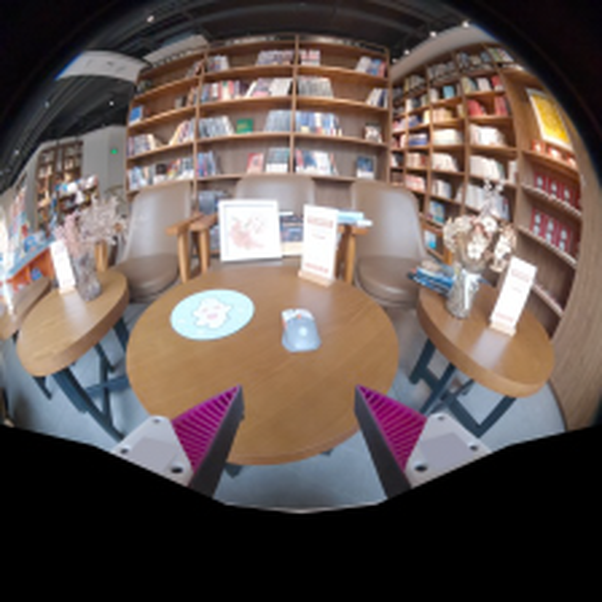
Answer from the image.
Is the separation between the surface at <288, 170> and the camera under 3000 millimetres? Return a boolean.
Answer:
True
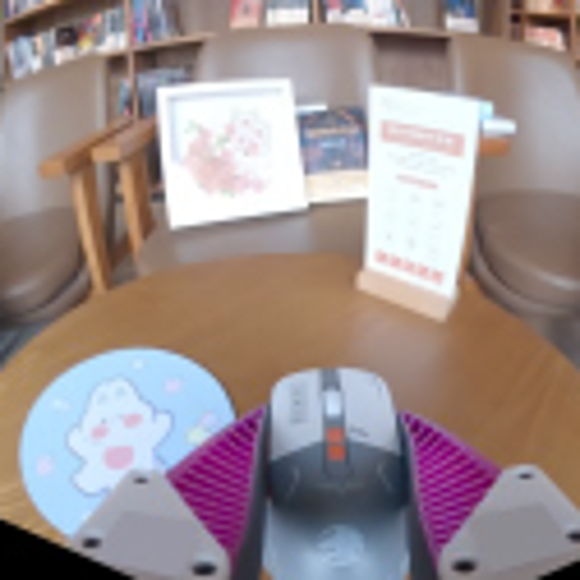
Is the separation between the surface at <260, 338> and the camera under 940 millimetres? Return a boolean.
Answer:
True
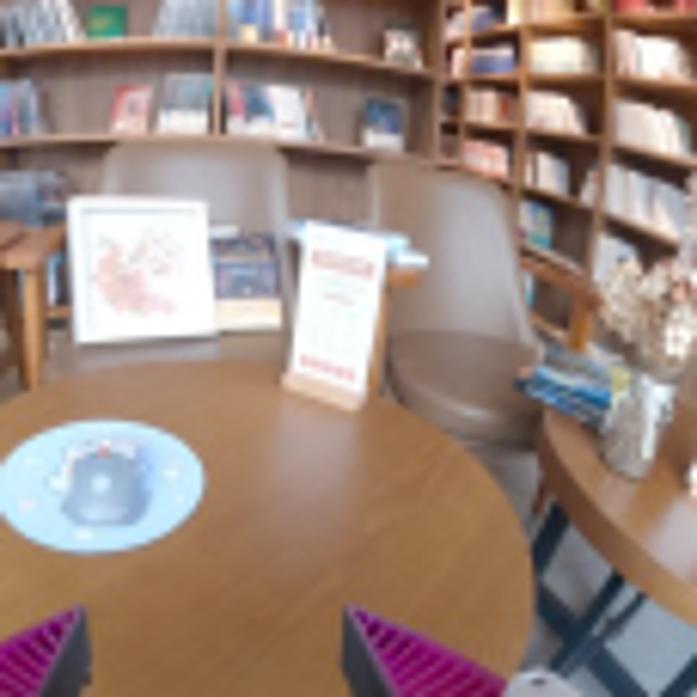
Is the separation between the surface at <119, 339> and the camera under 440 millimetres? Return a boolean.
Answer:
False
